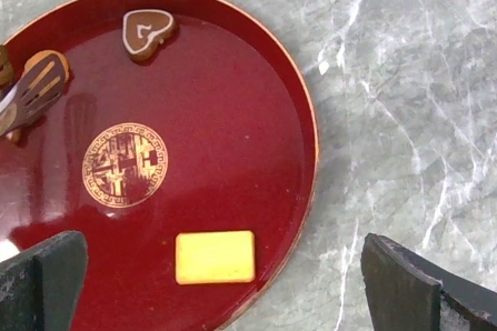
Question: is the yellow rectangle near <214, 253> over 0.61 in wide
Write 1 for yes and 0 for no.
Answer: 1

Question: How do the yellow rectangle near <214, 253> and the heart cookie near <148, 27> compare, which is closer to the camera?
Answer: yellow rectangle

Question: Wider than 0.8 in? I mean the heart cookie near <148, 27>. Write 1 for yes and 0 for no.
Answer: 1

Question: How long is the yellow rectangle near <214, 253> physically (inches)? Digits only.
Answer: 2.2

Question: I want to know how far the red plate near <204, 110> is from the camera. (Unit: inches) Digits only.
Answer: 15.1

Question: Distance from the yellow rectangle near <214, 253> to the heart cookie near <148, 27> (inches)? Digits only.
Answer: 7.9

